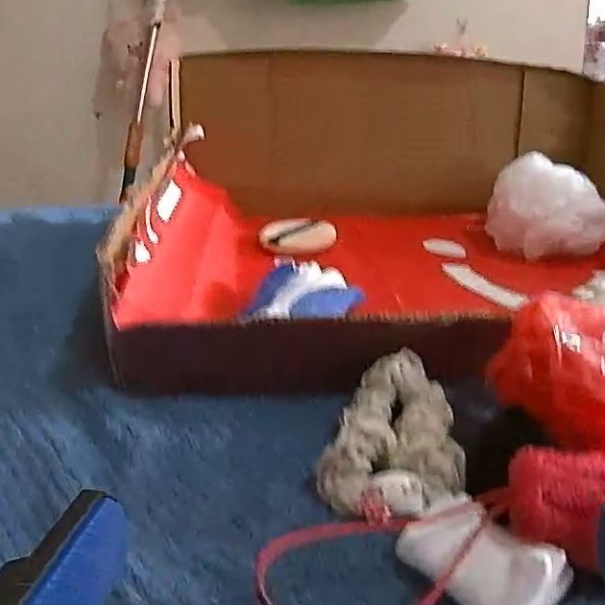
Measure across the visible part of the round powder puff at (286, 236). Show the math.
Physical size ≈ 5.4 cm
Edges: (258, 236), (336, 236)
Size in pixels = 336 − 258 = 78 px
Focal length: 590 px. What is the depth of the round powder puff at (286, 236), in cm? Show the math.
Distance = focal length × physical size ÷ size in pixels = 590 × 5.4 ÷ 78 = 40.8 cm
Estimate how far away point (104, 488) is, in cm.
19.1
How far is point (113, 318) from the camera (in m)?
0.224
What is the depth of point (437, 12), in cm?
123.7
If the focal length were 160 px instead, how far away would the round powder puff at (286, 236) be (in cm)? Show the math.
Distance = focal length × physical size ÷ size in pixels = 160 × 5.4 ÷ 78 = 11.1 cm
